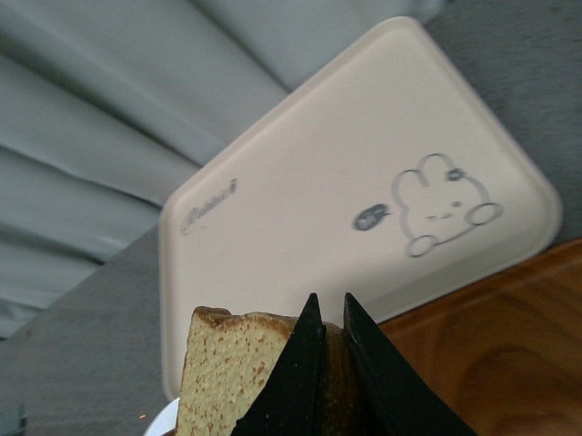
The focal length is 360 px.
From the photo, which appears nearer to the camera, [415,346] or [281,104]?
[415,346]

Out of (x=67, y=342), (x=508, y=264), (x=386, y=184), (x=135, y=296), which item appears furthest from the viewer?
(x=67, y=342)

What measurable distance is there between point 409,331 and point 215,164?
0.302 meters

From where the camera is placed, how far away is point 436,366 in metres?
0.228

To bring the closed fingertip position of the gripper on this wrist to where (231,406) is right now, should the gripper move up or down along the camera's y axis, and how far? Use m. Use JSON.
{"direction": "down", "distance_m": 0.033}

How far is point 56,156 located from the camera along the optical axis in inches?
14.41

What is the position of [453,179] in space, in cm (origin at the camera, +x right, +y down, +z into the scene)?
(11.7, -3.1, 26.2)

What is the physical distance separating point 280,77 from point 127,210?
26.7 cm

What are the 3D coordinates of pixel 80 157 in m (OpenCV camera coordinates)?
(-0.222, -0.068, 0.377)

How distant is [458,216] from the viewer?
0.252 meters

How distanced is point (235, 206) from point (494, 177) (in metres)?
0.259

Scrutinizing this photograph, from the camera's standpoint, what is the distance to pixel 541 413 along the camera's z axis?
0.190 metres

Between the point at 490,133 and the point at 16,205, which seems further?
the point at 16,205

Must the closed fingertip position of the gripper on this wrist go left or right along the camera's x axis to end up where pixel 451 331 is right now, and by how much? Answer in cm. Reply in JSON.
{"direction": "right", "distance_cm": 9.4}

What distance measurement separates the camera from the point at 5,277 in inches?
21.67

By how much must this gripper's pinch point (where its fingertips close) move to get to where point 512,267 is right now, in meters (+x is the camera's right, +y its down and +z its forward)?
(0.123, 0.004, 0.112)

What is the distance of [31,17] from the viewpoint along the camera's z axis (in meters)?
0.265

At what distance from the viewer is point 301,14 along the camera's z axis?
0.324m

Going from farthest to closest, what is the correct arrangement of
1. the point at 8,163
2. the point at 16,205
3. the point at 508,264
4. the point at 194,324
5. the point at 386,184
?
the point at 16,205
the point at 8,163
the point at 386,184
the point at 508,264
the point at 194,324

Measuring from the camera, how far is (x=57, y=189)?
0.419 meters

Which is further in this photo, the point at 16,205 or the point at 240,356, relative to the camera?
the point at 16,205

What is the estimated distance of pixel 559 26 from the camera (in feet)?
0.829

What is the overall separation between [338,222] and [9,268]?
0.518m

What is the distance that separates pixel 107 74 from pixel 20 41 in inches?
2.59

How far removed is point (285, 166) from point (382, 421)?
0.329 metres

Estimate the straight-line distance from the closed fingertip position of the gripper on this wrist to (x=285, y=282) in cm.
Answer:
23.2

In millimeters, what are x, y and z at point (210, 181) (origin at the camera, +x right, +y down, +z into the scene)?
(-102, -51, 454)
